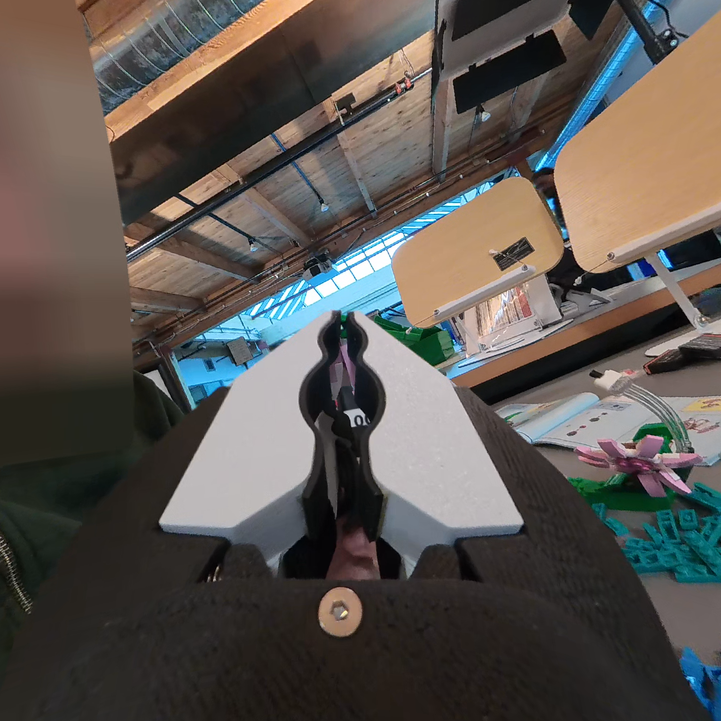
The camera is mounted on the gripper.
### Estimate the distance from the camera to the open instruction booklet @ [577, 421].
460 mm

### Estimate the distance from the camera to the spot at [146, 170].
2389 mm

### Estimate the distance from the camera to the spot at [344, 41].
2114 mm

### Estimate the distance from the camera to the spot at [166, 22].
1661 mm

